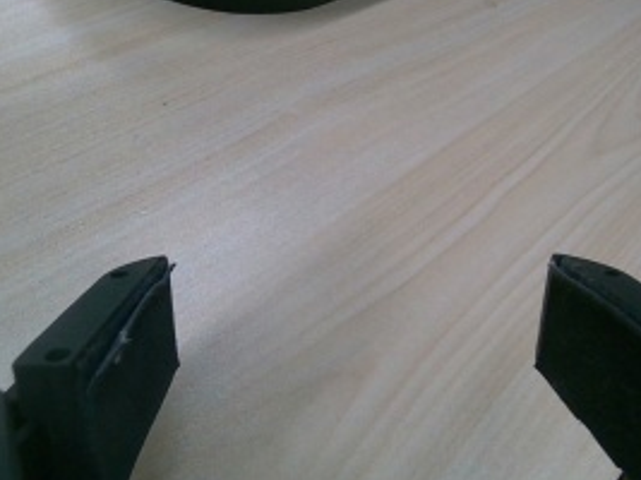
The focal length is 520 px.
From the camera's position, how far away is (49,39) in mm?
154

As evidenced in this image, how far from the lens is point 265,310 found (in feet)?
0.452

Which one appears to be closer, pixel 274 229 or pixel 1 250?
pixel 1 250

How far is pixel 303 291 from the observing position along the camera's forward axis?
14.4 cm

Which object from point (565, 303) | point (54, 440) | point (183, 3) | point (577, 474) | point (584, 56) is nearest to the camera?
point (54, 440)

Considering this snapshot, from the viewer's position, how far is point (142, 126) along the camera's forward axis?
15.1cm

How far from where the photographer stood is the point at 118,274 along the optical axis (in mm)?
87

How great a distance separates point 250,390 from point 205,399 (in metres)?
0.011

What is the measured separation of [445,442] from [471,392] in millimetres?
17

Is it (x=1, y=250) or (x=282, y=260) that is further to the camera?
(x=282, y=260)

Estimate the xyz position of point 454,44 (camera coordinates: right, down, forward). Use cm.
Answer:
(5.4, -7.9, 21.5)

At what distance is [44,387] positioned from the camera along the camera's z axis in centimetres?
6.2

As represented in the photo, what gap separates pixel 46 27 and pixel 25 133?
39 mm

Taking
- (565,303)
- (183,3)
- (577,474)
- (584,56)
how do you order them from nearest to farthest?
(565,303) < (577,474) < (183,3) < (584,56)

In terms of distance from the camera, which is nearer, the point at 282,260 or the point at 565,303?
the point at 565,303

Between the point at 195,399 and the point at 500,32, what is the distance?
199mm

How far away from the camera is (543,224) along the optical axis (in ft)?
0.607

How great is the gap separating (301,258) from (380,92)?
76 mm

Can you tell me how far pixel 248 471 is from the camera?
0.119 m

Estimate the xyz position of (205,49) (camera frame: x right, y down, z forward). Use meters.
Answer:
(-0.038, -0.062, 0.172)

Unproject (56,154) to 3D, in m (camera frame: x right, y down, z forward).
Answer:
(-0.071, -0.023, 0.139)

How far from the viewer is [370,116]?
0.597 feet

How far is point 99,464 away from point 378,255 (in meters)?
0.105
